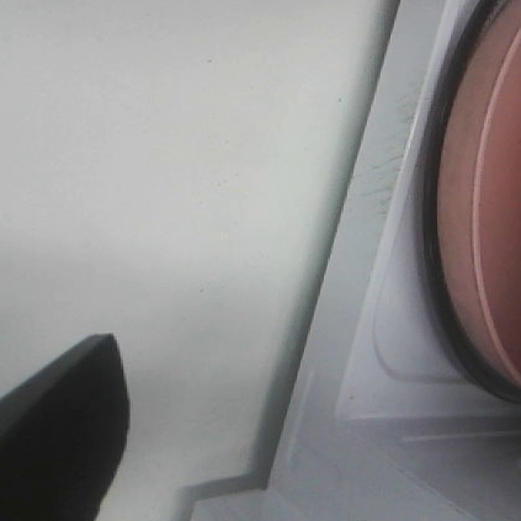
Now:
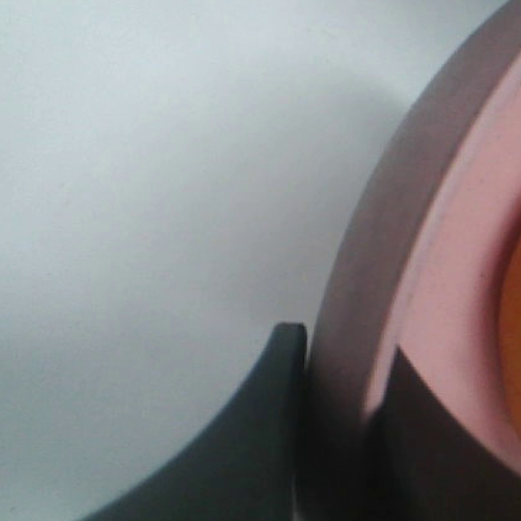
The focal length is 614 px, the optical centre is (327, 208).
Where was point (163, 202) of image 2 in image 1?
out of view
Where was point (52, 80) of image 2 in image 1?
out of view
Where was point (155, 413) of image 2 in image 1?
out of view
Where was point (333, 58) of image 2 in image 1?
out of view
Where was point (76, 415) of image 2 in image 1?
out of view
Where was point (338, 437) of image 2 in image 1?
moved
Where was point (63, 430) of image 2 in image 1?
out of view
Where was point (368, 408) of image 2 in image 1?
moved
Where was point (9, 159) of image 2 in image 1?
out of view
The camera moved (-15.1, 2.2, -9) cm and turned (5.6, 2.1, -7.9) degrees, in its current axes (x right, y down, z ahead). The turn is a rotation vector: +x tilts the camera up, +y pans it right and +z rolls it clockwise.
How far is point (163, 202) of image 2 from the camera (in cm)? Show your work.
In image 1: out of view, so can't triangulate
Estimated depth ≈ 21.4 cm
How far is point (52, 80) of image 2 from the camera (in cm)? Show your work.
In image 1: out of view, so can't triangulate
Estimated depth ≈ 18.6 cm
